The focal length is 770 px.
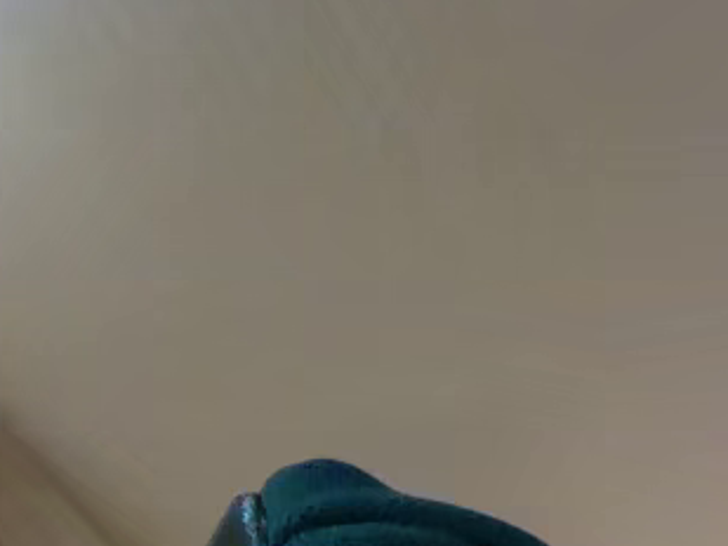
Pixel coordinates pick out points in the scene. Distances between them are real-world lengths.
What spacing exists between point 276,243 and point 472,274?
15.5 cm

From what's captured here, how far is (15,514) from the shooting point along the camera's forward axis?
97.6cm

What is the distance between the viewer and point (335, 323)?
629 mm

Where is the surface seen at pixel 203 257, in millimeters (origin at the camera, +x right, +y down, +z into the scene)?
(-136, -13, 637)

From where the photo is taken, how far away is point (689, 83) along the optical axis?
16.51 inches

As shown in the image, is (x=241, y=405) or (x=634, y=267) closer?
(x=634, y=267)

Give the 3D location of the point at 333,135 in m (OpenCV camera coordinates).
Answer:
(-0.022, -0.094, 0.517)

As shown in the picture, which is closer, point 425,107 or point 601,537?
point 425,107

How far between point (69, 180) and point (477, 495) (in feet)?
1.493

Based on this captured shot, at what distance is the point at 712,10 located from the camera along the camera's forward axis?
1.292 feet

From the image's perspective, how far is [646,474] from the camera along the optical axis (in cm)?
61.0

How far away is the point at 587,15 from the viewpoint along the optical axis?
0.415 meters

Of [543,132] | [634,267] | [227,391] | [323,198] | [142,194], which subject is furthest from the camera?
[227,391]

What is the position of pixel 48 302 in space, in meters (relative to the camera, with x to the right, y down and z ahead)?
(-0.326, 0.030, 0.762)

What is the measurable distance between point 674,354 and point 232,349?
371mm

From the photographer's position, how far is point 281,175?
0.554m

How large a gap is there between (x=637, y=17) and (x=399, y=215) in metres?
0.201

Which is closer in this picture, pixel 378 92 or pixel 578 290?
pixel 378 92

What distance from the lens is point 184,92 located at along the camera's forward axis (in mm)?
538

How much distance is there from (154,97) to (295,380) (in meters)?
0.284

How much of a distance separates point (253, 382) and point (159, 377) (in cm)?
11.8

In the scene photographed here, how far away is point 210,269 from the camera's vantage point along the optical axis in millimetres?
643

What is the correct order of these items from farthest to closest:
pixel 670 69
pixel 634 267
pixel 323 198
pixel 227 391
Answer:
pixel 227 391
pixel 323 198
pixel 634 267
pixel 670 69
